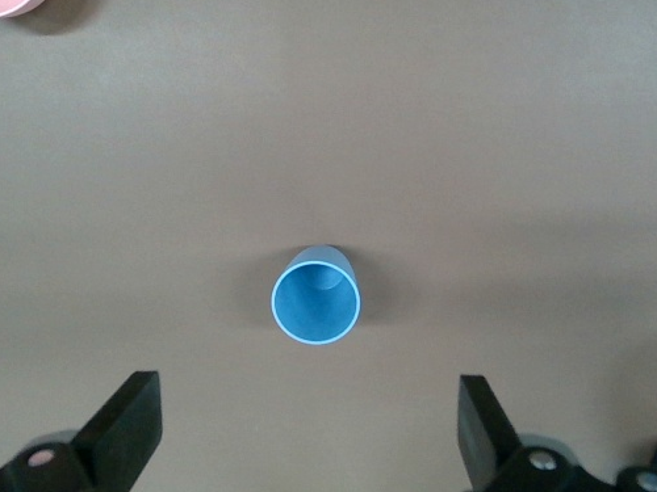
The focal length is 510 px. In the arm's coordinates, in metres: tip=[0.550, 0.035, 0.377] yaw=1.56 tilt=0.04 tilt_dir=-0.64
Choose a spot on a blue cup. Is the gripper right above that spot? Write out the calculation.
Blue cup: pixel (316, 302)
Where the gripper would land: (341, 208)
Offset right in the picture ≈ -0.026 m
Offset up in the picture ≈ -0.094 m
Picture right, in the arm's axes = (cos(yaw), sin(yaw)) = (cos(1.56), sin(1.56)) = (0.011, 1.000)
Picture up, in the arm's axes = (-sin(yaw), cos(yaw)) = (-1.000, 0.011)
Move = offset right · picture right + offset up · picture up = -0.026 · (0.011, 1.000) + (-0.094) · (-1.000, 0.011) = (0.094, -0.027) m
Goal = tip + move = (0.550, 0.035) + (0.094, -0.027) = (0.644, 0.008) m
Length of the move = √(0.094² + (-0.027)²) = 0.098 m
Lined up (within 0.02 m)? 0.098 ≥ 0.02, so no
